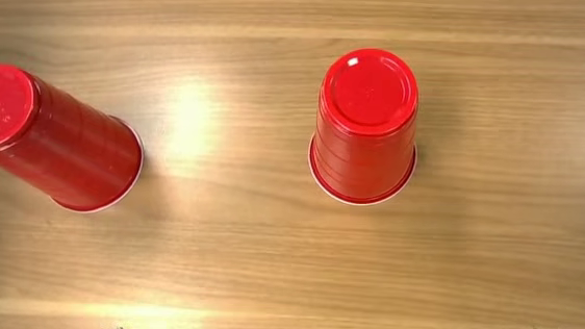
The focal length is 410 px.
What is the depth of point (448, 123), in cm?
37.5
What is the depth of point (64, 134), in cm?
29.4
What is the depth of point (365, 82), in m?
0.262
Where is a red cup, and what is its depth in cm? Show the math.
Position in the image: (73, 151)
Edge pixels: (35, 186), (79, 102)
Size in pixels = √((79 - 35)² + (186 - 102)²) = 95 px
Physical size ≈ 7.5 cm
Distance = focal length × physical size / size in pixels = 410 × 7.5 / 95 = 32.4 cm
